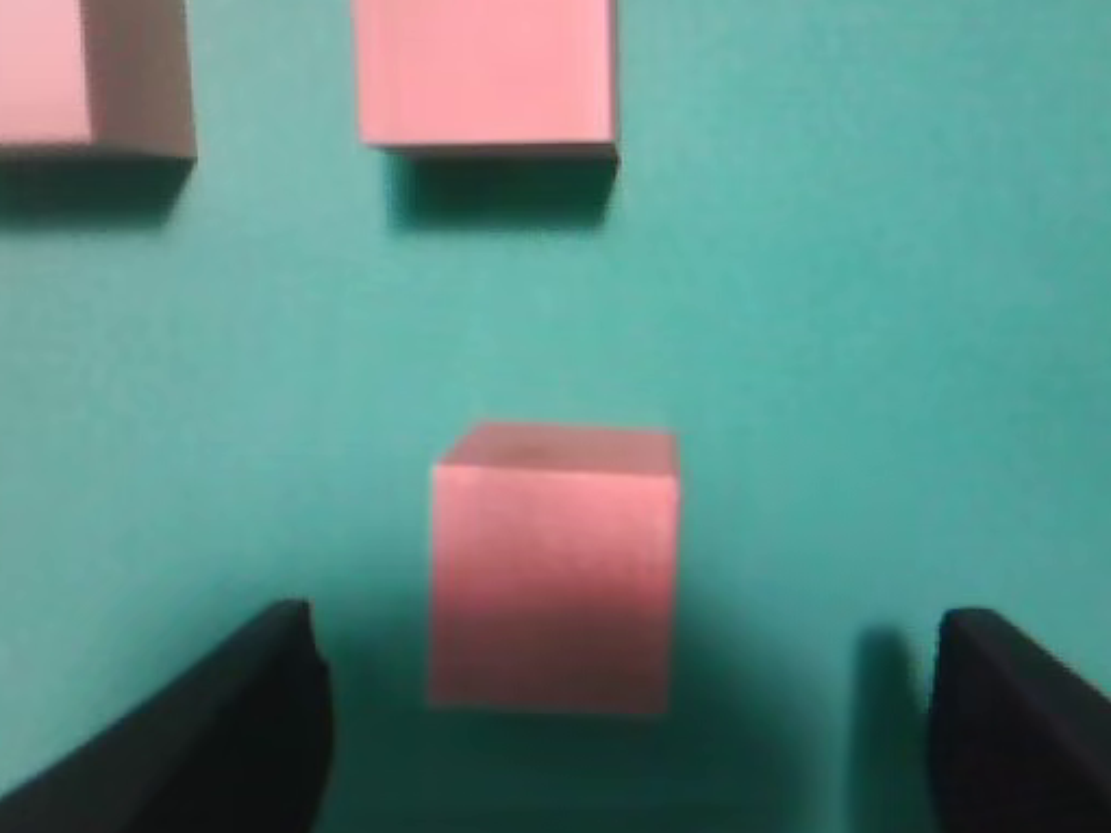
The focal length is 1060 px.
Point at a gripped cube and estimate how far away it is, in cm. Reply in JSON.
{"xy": [553, 607], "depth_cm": 12.7}
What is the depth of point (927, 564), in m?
0.15
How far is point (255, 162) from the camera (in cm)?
14.9
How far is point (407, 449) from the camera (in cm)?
15.5
